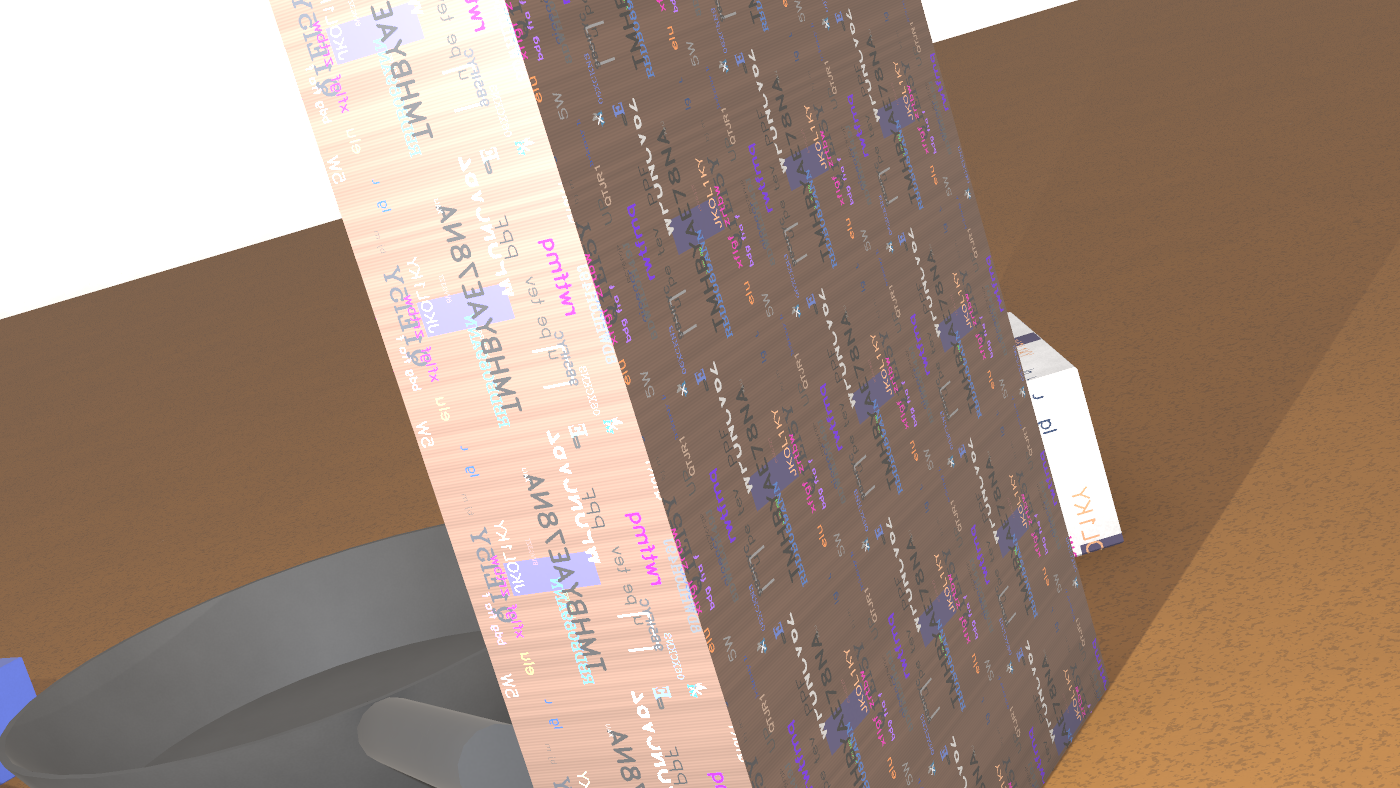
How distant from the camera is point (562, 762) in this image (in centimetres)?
47.9

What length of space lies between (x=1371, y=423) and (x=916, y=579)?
13.56 inches

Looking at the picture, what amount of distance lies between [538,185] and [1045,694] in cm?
24.7

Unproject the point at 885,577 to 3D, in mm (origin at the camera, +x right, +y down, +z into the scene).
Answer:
(46, 45, 528)

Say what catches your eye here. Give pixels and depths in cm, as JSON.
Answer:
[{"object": "pan", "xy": [286, 681], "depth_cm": 90.2}]

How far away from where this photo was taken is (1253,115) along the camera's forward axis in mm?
1661

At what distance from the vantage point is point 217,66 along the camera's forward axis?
3.495 m

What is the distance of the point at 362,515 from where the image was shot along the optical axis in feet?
3.963

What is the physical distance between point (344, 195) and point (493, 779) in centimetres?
16.3

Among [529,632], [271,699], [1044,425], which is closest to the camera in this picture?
[529,632]

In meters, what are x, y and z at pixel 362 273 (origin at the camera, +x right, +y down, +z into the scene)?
(-0.073, -0.026, 0.462)

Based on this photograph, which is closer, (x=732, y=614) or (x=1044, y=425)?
(x=732, y=614)

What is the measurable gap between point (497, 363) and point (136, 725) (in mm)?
468

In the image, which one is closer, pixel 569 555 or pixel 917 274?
pixel 569 555

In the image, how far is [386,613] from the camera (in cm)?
91.2

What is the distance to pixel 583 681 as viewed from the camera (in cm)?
46.9

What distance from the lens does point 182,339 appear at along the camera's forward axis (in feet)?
7.950

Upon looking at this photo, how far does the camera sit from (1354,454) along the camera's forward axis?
0.790 m
